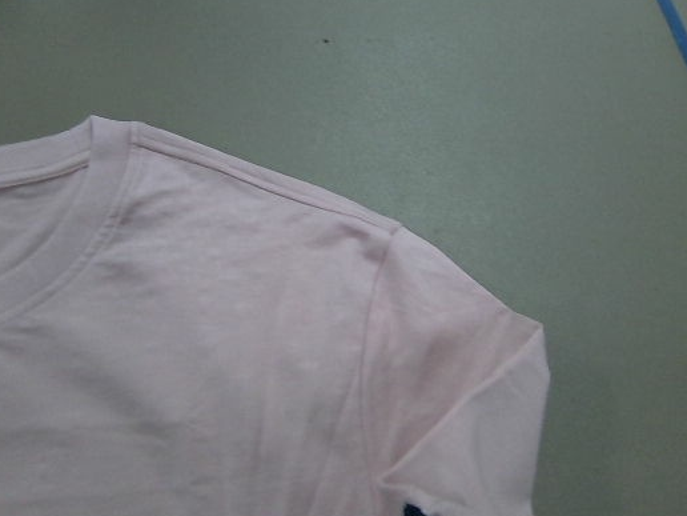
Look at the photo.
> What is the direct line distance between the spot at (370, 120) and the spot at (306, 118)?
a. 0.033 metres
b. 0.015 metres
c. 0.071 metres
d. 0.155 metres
a
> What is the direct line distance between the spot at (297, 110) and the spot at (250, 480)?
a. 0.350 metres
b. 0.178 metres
b
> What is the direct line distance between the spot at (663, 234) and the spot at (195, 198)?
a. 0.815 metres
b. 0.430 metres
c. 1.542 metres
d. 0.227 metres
d
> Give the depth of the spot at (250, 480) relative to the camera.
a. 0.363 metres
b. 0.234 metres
b
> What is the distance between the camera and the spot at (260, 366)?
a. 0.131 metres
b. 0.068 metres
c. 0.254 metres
c
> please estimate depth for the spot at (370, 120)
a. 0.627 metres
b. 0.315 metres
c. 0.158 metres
b
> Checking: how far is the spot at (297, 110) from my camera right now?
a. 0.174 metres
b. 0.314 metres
b
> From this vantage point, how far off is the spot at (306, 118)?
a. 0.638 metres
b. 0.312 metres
b
